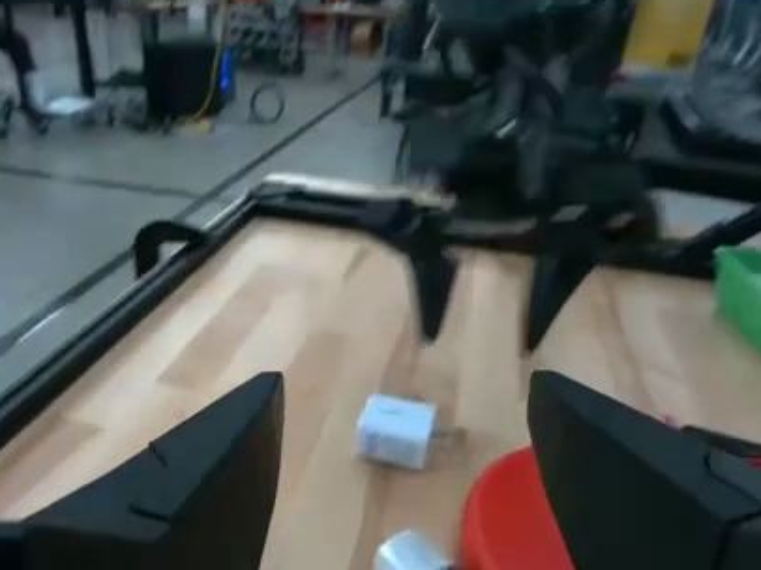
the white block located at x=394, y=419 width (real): 1.7 in
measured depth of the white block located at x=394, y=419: 14.8 in
